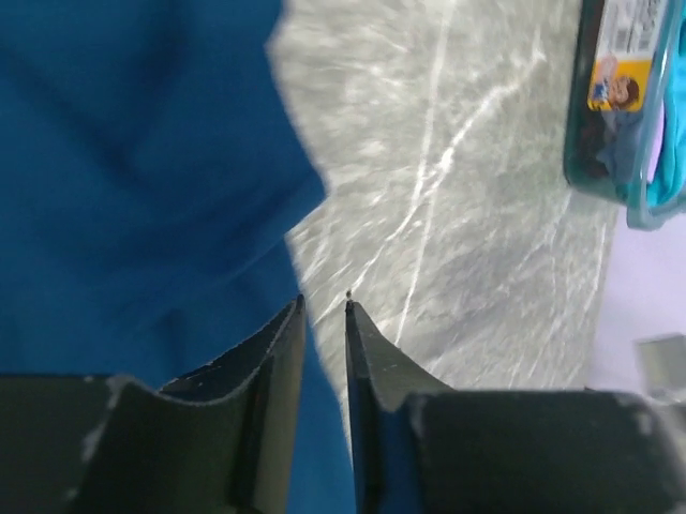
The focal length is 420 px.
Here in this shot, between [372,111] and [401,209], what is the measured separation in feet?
0.244

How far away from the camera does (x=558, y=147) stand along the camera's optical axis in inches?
16.72

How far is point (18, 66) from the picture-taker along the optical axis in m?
0.151

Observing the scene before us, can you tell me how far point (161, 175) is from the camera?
19.3 centimetres

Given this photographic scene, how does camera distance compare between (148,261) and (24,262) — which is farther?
(148,261)

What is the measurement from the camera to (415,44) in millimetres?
277

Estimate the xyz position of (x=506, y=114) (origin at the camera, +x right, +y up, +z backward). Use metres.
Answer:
(0.141, 0.125, -0.357)

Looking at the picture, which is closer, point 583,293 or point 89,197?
point 89,197

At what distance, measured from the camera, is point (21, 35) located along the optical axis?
0.150m

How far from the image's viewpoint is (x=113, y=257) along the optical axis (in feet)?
0.621

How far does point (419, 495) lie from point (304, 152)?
22.6cm

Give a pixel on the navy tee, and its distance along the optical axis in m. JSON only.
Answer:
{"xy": [139, 161], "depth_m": 0.185}

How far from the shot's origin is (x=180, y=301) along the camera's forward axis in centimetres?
21.4

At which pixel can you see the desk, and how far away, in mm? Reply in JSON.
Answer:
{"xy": [461, 214], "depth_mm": 355}

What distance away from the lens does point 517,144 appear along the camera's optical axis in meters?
0.379

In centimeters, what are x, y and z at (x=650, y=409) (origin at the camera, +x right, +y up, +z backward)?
(2.4, -1.2, -3.3)

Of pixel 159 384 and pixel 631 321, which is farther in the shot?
pixel 631 321

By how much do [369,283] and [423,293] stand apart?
0.066m

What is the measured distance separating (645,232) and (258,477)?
658mm

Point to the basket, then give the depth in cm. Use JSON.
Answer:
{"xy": [584, 96], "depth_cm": 39.7}
